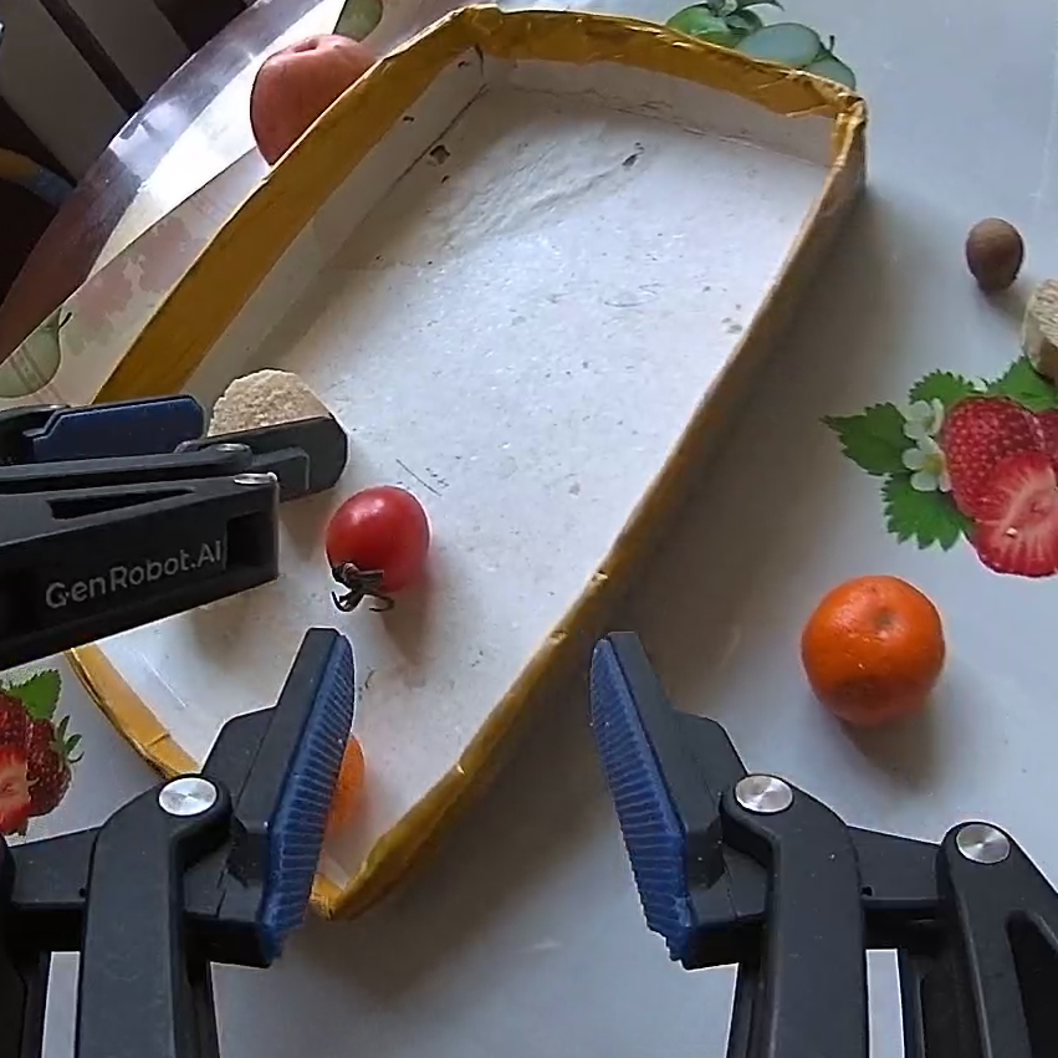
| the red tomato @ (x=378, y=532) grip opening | 2.9 cm |
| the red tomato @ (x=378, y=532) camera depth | 21.1 cm |
